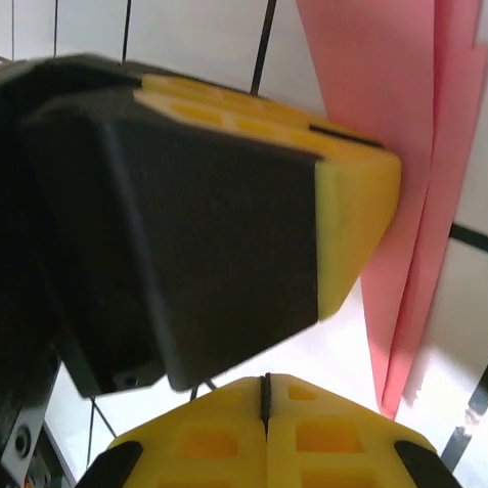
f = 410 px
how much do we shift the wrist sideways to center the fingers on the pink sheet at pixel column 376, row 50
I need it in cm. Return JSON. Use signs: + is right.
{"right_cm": 2.9}
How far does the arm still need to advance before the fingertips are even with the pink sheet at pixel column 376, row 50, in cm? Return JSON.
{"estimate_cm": 5.0}
